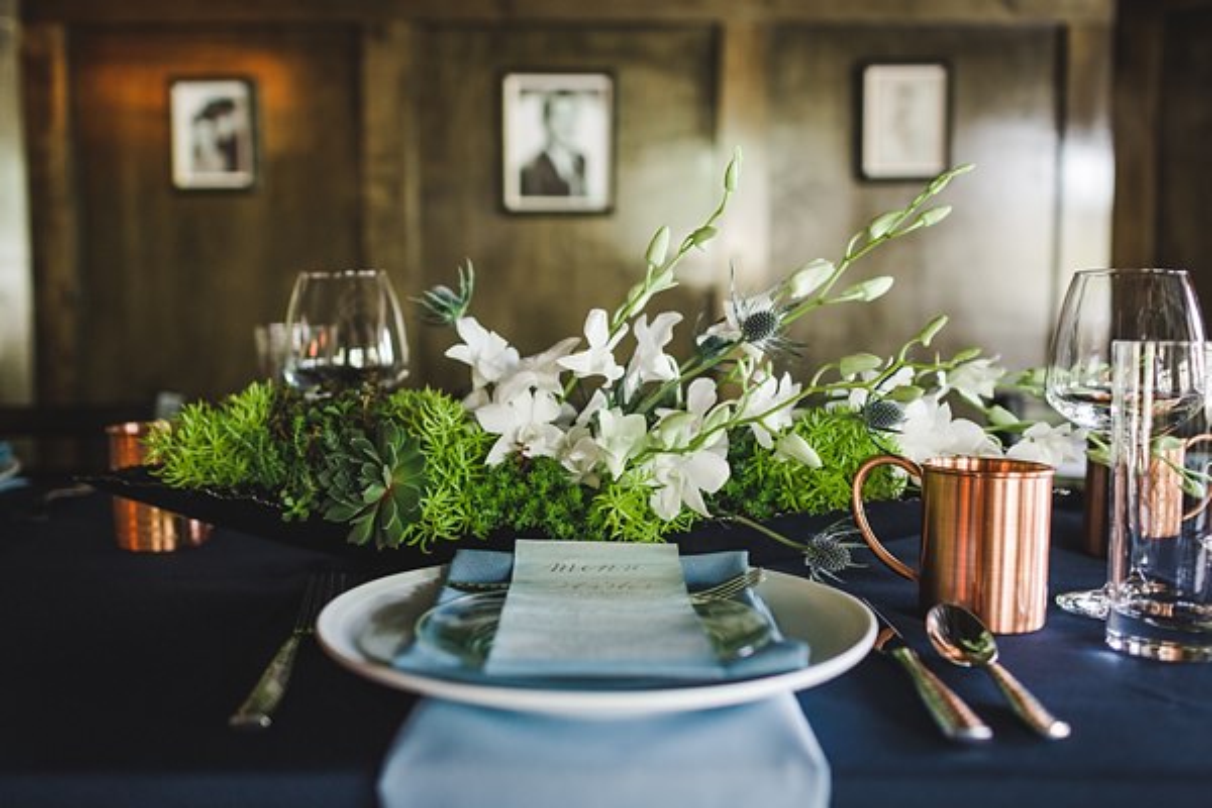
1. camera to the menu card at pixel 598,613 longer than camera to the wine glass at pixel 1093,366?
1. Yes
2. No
2.
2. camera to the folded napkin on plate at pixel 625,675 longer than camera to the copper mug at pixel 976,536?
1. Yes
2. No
2.
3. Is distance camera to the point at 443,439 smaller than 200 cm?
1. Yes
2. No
1.
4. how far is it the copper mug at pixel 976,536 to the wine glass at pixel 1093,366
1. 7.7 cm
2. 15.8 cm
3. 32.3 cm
2.
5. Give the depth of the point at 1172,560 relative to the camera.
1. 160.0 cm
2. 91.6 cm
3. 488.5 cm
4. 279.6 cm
2.
